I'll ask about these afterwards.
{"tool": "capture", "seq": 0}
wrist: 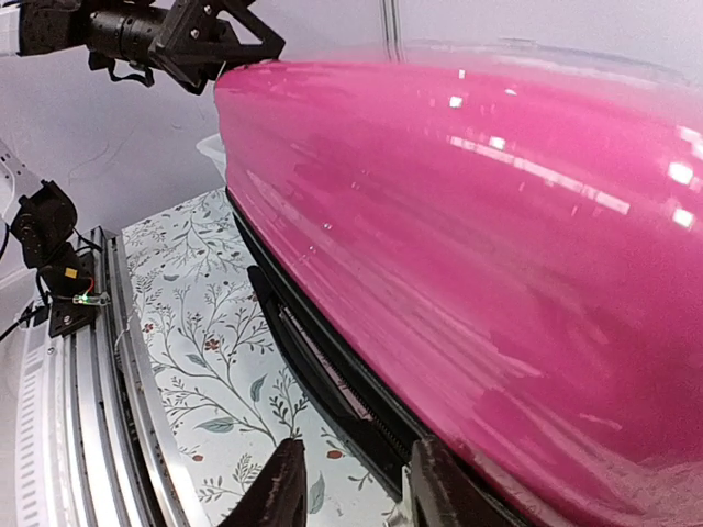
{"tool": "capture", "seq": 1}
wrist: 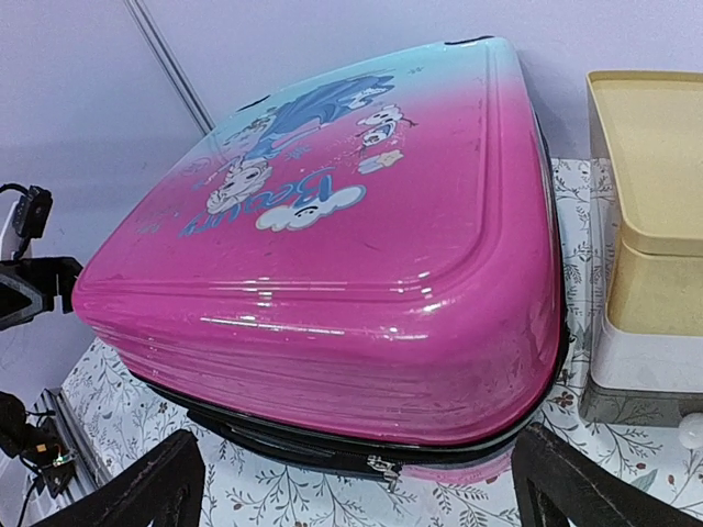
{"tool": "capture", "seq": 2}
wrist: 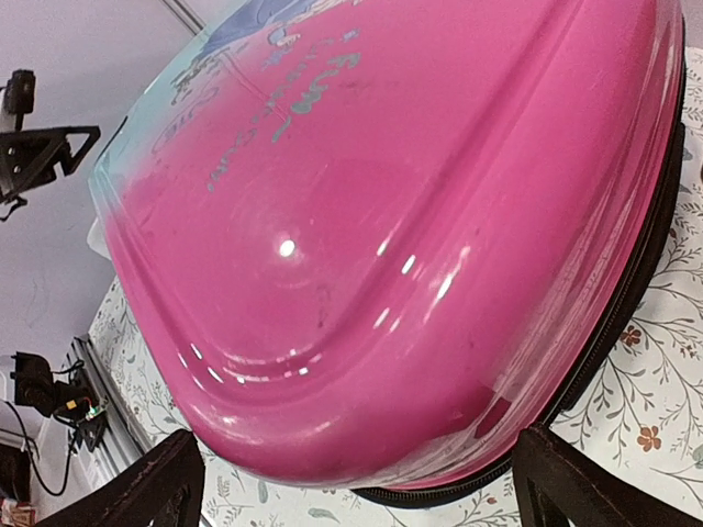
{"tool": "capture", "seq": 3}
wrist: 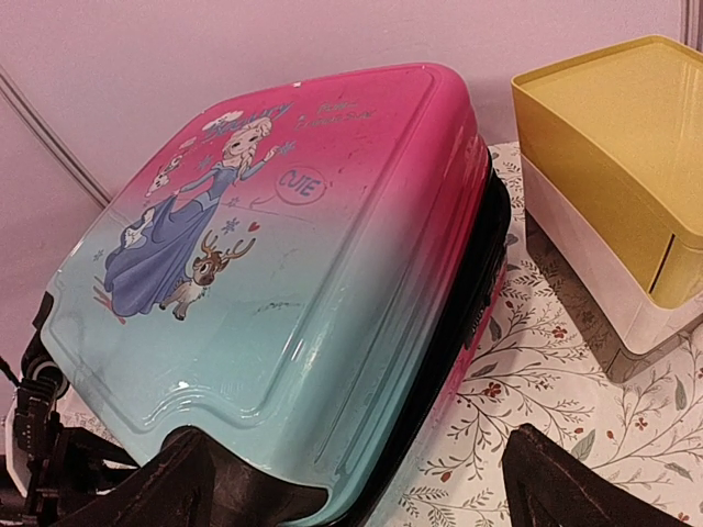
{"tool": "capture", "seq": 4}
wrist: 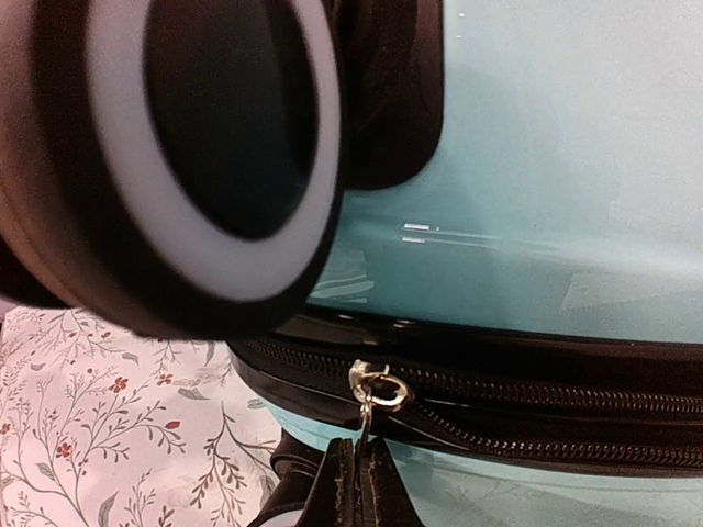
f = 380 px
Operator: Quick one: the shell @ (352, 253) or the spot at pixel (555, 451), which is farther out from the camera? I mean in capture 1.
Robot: Between the spot at pixel (555, 451) and the shell @ (352, 253), the greater distance from the camera belongs to the shell @ (352, 253).
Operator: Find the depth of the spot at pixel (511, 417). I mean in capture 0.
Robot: The spot at pixel (511, 417) sits 3.0 inches from the camera.
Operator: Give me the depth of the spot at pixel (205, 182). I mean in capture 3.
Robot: Looking through the camera, the spot at pixel (205, 182) is about 12.1 inches away.
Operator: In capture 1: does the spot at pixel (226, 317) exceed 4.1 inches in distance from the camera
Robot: Yes
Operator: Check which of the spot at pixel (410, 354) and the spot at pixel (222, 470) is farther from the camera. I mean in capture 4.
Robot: Between the spot at pixel (410, 354) and the spot at pixel (222, 470), the greater distance from the camera belongs to the spot at pixel (222, 470).
